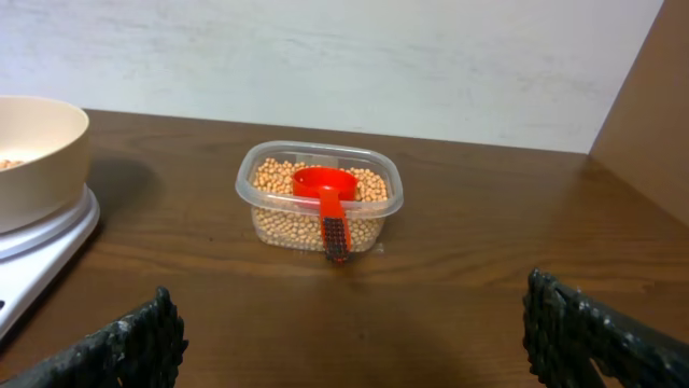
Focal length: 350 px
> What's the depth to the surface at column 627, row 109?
594 mm
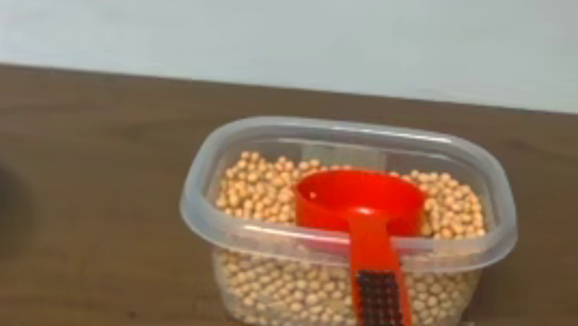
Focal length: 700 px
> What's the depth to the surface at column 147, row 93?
598 mm
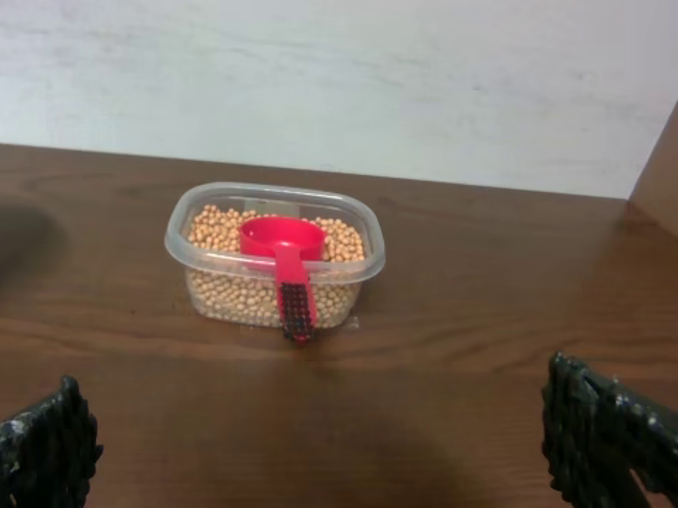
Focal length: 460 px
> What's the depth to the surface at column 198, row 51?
522 mm
